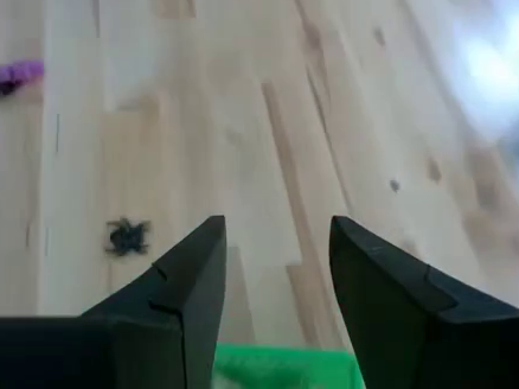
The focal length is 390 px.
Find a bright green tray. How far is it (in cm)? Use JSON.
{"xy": [250, 365], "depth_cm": 19.6}
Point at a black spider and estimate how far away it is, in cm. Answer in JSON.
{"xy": [127, 235], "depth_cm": 26.7}
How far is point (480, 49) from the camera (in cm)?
37.9
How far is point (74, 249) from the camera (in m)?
0.26
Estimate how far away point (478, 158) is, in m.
0.32
